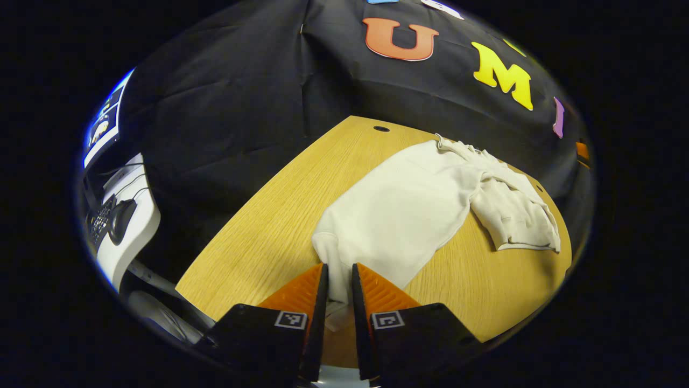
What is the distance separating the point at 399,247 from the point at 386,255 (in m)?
0.018

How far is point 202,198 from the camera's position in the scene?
559mm

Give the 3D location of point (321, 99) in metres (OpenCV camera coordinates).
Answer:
(-0.093, -0.481, 0.628)

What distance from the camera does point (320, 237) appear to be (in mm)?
164

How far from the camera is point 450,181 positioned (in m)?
0.263

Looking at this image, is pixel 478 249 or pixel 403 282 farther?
pixel 478 249

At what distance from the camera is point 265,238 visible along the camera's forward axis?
0.167 meters

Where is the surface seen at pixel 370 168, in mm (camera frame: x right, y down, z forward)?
(48, -61, 299)

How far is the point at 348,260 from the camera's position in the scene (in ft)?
0.499

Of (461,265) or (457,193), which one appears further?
(457,193)

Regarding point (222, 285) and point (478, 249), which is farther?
point (478, 249)

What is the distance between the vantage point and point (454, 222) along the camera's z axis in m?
0.195

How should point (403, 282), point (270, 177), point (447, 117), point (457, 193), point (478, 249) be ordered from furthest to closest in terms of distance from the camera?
point (270, 177) > point (447, 117) > point (457, 193) > point (478, 249) > point (403, 282)

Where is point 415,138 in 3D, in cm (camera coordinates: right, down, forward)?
(23.3, -22.1, 49.3)

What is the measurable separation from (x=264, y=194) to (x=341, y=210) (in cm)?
11.0

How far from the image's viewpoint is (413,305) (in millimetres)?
77

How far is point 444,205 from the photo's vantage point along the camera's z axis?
0.220 m

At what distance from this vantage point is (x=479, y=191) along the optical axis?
225 mm

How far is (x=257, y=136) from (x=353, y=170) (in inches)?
20.17

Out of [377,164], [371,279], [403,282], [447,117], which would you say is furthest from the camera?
[447,117]

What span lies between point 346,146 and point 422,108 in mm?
434

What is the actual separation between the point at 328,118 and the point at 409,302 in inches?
30.61

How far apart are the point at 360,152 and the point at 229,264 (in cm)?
32.3
